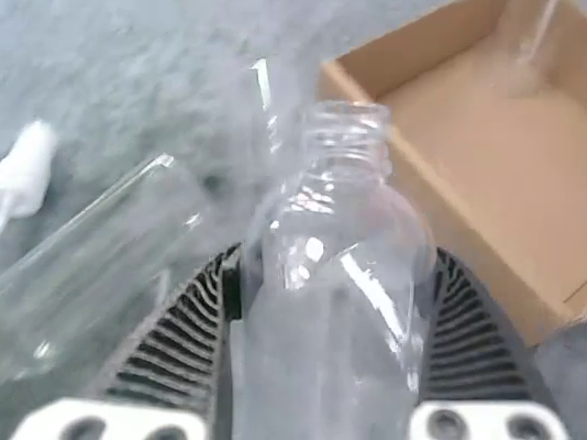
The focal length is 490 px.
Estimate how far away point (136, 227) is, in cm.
24.0
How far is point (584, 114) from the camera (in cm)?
32.5
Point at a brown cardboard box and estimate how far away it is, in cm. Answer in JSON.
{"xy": [543, 171], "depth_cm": 29.7}
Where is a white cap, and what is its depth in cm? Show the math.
Location: (20, 178)
Edge pixels: (5, 157), (47, 183)
Span in pixels = √((47 - 5)² + (183 - 157)²) = 49 px
Physical span ≈ 2.4 cm
Distance from the camera = focal length × physical span / span in pixels = 490 × 2.4 / 49 = 24.0 cm
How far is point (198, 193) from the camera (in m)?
0.26
